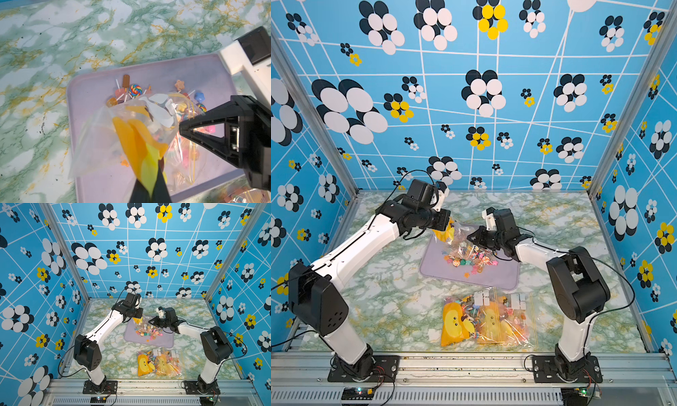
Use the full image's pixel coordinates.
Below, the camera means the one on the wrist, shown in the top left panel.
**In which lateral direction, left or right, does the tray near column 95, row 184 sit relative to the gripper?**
left

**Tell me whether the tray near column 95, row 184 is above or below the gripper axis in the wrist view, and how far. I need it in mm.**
187 down

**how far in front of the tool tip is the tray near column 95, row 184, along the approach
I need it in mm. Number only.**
94

